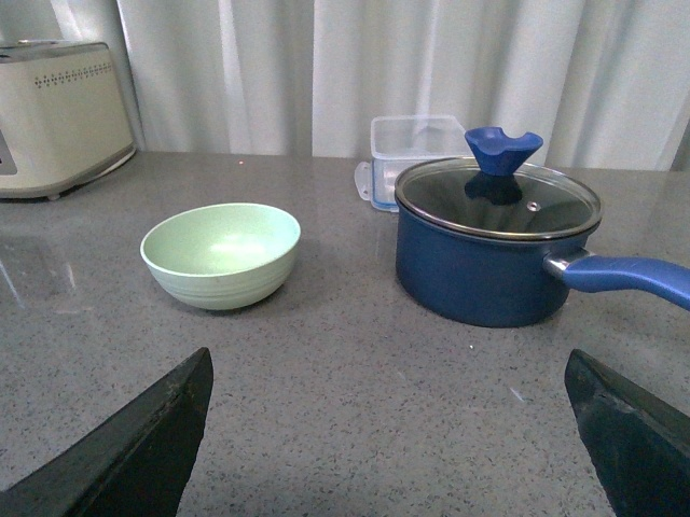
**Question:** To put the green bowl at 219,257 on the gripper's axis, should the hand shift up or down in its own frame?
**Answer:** Down

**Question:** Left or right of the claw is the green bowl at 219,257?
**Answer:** left

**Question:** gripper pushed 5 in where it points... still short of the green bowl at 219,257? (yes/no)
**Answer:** Yes

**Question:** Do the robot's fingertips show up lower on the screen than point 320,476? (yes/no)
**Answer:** No

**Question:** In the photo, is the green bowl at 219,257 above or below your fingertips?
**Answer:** Above

